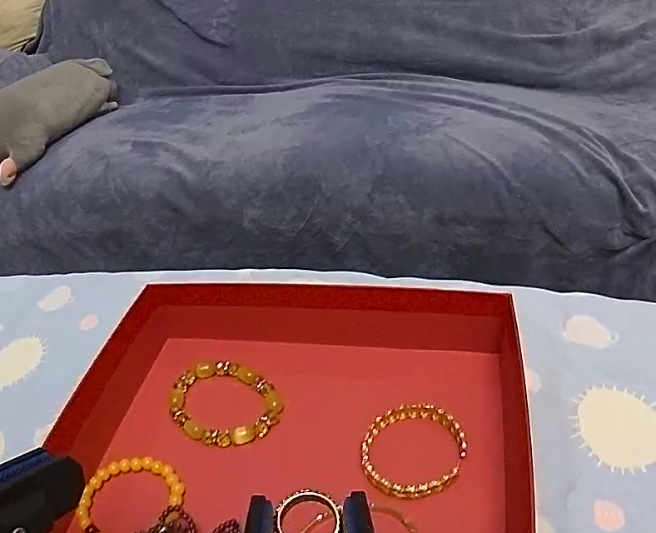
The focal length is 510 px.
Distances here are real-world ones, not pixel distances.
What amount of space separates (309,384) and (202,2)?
1.237m

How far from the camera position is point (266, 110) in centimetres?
97.7

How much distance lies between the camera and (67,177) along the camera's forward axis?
0.906m

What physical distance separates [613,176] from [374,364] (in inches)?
23.78

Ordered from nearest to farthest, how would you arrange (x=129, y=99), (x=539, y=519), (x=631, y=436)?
(x=539, y=519)
(x=631, y=436)
(x=129, y=99)

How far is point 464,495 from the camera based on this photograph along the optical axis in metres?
0.235

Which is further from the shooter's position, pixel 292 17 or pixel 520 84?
pixel 292 17

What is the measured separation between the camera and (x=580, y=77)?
95.0 centimetres

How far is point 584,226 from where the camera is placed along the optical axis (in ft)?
2.386

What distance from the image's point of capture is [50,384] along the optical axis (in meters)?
0.339

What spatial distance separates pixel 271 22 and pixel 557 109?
0.663m

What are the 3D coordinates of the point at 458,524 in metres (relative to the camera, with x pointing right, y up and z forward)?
(0.065, -0.122, 0.222)

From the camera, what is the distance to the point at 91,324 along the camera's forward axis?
0.396 metres

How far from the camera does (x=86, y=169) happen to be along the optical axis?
0.902m

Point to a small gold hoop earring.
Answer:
(307, 505)

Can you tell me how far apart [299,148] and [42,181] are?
527 millimetres

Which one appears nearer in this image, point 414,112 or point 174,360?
point 174,360

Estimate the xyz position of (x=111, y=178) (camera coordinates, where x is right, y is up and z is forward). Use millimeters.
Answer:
(-387, 175, 876)

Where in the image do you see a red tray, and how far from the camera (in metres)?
(324, 297), 0.321 metres
